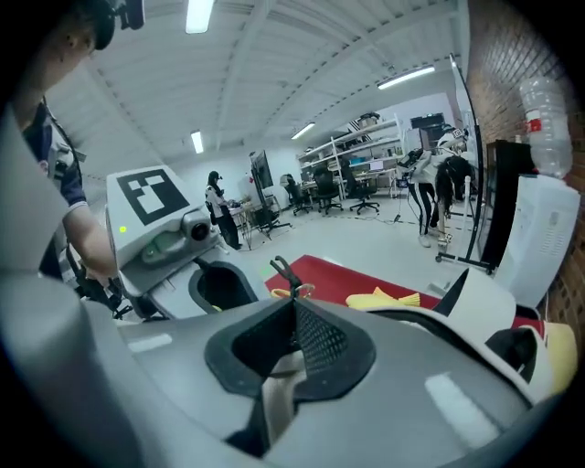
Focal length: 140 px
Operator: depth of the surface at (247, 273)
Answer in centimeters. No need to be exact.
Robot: 13 centimeters
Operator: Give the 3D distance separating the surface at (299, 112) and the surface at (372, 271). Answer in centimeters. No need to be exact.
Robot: 432 centimeters
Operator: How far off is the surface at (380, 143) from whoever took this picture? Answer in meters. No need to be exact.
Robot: 2.80 meters
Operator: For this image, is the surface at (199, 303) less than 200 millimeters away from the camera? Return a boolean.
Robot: true
